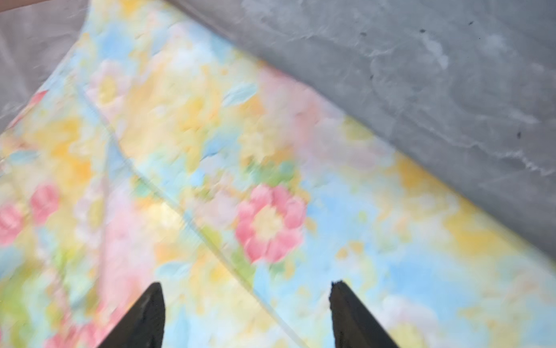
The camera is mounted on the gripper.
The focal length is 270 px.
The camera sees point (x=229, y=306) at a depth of 19 centimeters.
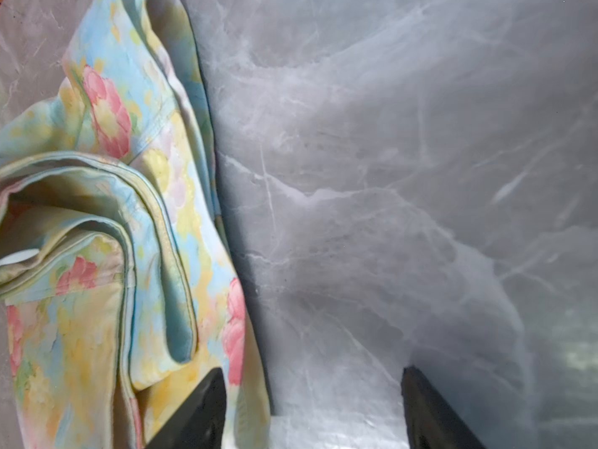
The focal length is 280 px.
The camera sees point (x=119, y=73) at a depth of 16 centimeters.
